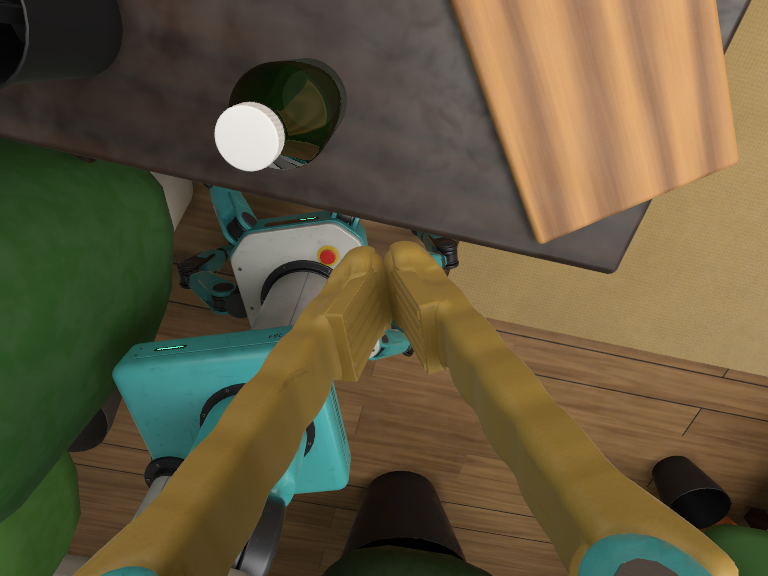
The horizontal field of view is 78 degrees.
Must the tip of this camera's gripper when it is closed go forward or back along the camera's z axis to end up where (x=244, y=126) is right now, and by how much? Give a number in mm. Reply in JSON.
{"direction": "forward", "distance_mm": 68}

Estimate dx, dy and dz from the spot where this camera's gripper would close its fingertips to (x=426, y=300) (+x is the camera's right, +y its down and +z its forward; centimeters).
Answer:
(1.1, 0.6, -4.1)

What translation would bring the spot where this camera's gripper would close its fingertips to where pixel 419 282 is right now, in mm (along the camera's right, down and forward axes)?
(9, 1, -31)

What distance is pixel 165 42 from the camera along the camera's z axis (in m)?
0.424

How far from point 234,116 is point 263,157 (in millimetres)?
24

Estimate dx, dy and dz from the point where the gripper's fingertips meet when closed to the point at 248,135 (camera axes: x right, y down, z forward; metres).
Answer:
(-0.072, -0.077, 0.070)

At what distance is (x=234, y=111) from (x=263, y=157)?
0.026 metres

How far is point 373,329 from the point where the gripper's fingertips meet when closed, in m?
0.025

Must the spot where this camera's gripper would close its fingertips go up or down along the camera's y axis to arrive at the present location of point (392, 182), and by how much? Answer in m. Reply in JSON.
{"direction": "up", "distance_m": 0.104}

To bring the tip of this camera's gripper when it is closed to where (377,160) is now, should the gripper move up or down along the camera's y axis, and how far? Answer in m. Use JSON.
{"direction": "up", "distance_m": 0.124}

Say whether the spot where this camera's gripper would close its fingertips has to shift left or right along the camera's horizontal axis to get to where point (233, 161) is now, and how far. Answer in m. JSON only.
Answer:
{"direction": "left", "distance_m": 0.082}

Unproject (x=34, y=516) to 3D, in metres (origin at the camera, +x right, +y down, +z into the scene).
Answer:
(-0.796, 0.521, 1.079)

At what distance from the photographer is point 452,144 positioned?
1.513ft

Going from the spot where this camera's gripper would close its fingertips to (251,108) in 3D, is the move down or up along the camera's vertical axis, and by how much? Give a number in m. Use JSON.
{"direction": "up", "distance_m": 0.089}

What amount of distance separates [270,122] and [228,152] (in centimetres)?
2.8

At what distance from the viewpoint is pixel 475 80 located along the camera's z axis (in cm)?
43.5

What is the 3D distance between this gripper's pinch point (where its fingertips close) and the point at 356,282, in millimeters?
27

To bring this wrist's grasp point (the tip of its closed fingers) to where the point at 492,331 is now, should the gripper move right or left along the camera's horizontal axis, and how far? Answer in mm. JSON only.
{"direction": "right", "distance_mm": 26}

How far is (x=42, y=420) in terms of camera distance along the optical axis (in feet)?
1.976

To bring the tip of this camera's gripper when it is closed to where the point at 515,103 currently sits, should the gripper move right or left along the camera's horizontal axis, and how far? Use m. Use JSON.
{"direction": "right", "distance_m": 0.118}
